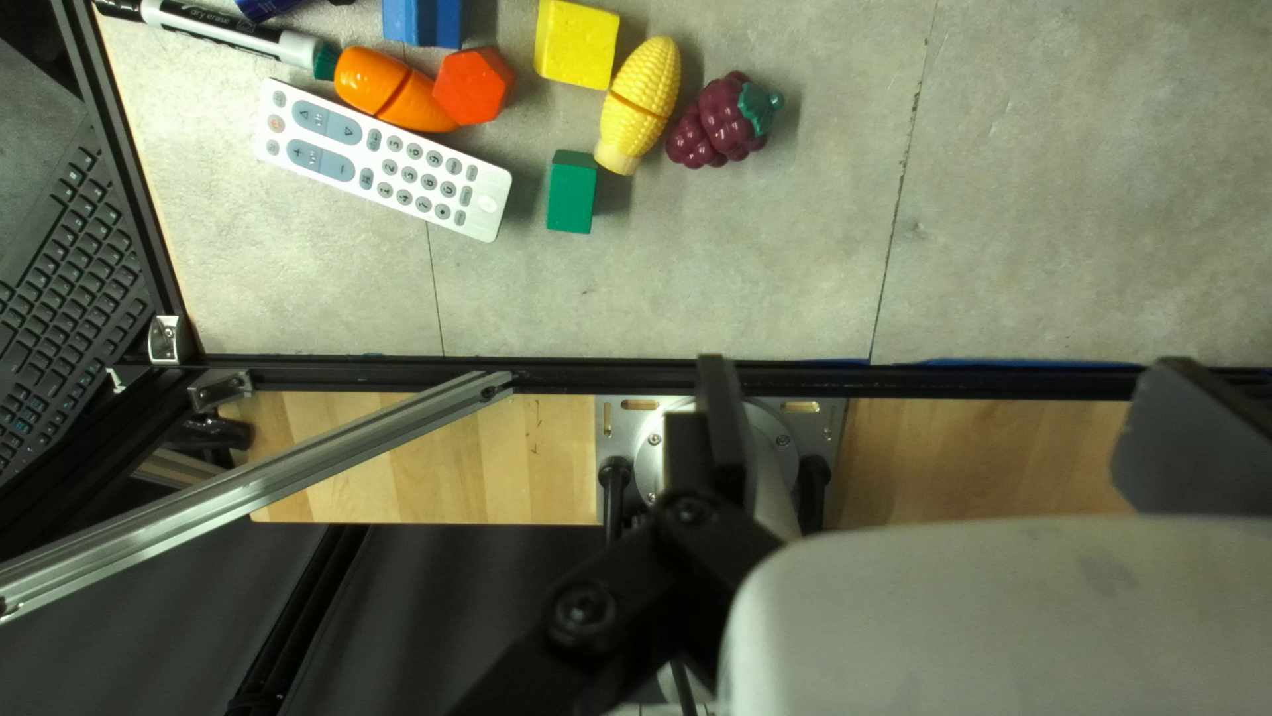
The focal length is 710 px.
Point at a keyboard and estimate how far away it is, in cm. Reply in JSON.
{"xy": [77, 309], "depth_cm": 62.1}
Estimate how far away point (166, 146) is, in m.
0.439
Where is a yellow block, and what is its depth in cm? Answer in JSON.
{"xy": [576, 33], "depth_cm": 38.3}
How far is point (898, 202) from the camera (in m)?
0.456
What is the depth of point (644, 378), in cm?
50.7
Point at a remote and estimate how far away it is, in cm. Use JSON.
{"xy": [342, 148], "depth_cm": 41.8}
